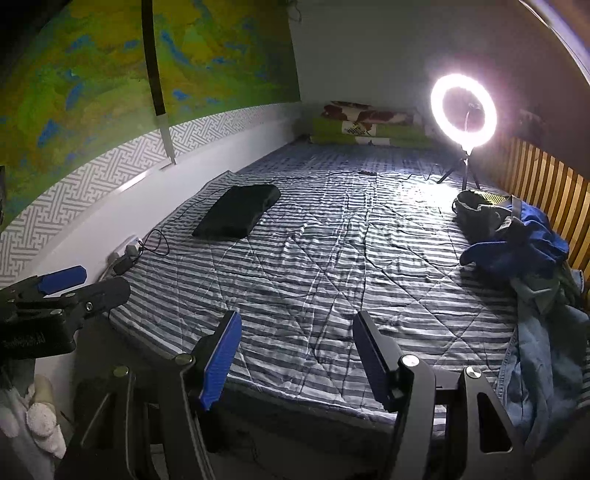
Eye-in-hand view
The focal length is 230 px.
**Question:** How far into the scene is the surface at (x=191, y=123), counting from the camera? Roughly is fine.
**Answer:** About 0.79 m.

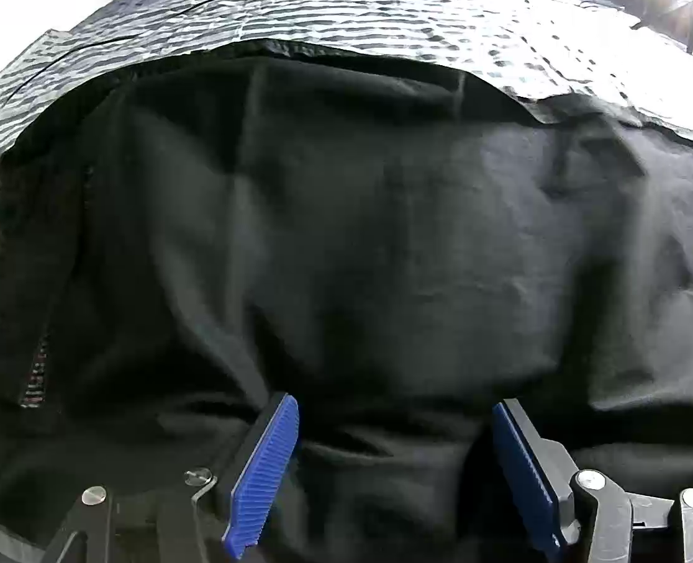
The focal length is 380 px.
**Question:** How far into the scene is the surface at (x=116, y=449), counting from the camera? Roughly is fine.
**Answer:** About 0.11 m.

